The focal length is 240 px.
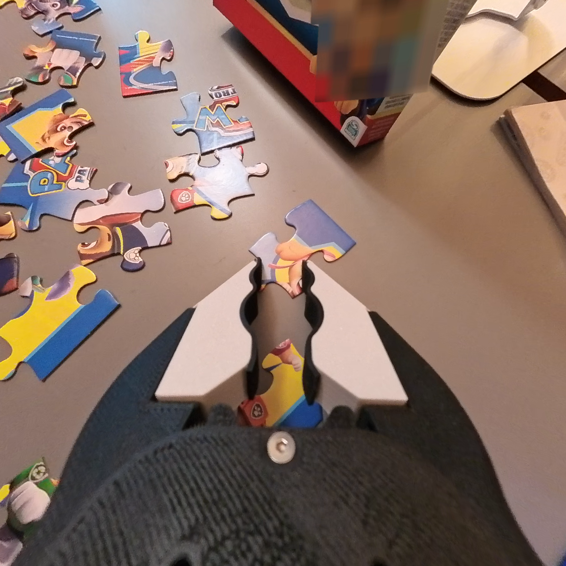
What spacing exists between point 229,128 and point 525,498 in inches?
11.49

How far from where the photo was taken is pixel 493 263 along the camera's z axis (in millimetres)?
158

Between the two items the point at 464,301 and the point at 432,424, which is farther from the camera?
the point at 464,301

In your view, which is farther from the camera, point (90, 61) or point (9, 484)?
point (90, 61)

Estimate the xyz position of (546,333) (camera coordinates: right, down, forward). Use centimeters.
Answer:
(16.2, 3.1, 14.6)

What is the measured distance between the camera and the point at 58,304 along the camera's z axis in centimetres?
14.8

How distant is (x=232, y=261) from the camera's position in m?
0.16

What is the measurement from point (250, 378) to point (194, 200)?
0.14 meters

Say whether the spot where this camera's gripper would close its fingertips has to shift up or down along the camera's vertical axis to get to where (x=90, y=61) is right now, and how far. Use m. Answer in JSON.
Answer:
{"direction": "up", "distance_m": 0.172}

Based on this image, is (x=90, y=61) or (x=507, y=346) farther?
(x=90, y=61)

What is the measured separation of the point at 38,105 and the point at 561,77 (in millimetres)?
428

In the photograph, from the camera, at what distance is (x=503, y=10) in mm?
208

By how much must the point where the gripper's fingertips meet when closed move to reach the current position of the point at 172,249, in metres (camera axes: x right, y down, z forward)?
(-0.074, -0.008, 0.007)

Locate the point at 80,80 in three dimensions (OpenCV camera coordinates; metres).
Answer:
(-0.168, -0.168, 0.197)

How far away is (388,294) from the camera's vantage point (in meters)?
0.15

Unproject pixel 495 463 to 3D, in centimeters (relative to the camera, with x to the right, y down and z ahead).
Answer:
(11.4, 9.7, 12.8)

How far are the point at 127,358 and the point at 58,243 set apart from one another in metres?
0.09

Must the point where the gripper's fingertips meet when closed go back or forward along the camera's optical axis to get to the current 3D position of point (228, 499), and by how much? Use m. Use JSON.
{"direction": "back", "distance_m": 0.110}

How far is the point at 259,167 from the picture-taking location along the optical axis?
17.5 cm

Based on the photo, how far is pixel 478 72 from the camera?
196 millimetres

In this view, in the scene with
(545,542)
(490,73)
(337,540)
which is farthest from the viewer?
(490,73)

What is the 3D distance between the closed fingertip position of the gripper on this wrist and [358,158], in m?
0.10

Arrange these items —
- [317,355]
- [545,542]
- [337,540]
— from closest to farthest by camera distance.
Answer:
[337,540] < [317,355] < [545,542]

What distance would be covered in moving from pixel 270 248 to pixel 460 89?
203 mm

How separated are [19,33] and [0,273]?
22.8 centimetres

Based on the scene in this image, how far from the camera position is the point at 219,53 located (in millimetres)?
205

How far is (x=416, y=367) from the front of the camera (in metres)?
0.07
